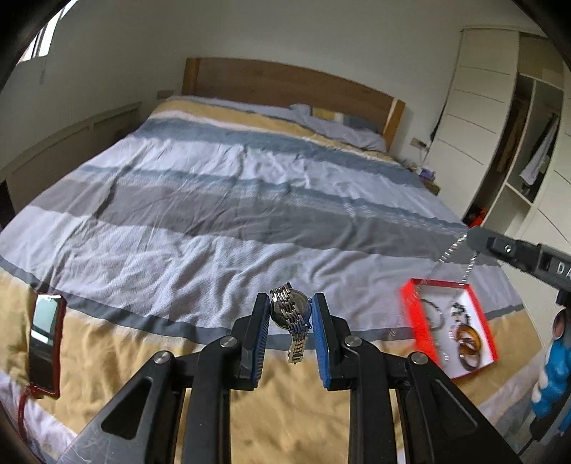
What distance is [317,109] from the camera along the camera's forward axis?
4.831ft

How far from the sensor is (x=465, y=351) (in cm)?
27.8

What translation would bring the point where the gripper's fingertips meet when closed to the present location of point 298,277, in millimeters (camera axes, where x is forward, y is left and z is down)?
(227, -14, 21)

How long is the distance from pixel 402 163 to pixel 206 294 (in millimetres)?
2111

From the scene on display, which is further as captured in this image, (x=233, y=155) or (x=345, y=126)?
(x=345, y=126)

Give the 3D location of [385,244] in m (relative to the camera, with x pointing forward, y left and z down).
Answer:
(0.493, -0.228, 0.002)

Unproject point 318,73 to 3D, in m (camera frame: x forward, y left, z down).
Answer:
(1.332, -0.219, -1.323)

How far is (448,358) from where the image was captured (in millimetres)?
280

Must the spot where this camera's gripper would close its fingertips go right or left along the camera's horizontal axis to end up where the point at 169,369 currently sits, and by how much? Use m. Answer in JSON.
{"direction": "left", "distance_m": 0.042}

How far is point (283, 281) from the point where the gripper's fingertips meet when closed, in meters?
0.22

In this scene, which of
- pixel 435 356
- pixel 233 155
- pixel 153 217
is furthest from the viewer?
pixel 233 155

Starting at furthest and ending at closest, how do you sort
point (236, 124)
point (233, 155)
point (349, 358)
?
point (236, 124) > point (233, 155) > point (349, 358)

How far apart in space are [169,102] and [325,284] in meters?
1.49

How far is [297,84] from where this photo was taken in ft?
4.54

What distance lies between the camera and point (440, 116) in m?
1.53

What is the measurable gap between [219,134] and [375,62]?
147.3 cm

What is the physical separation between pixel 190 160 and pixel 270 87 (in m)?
1.22

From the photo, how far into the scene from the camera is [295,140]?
1.07m

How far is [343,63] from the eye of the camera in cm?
128.9

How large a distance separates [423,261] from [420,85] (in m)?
1.93

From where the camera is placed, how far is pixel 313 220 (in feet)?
1.64

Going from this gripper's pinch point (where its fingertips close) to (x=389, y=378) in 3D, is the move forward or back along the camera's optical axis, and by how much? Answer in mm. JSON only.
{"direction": "back", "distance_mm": 68}

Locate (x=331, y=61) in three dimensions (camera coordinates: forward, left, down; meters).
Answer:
(1.278, -0.328, -1.444)

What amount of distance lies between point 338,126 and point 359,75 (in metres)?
0.57

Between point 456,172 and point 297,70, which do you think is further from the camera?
point 456,172

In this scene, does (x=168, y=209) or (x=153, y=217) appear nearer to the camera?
(x=153, y=217)

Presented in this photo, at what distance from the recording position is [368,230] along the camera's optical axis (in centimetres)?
52.6
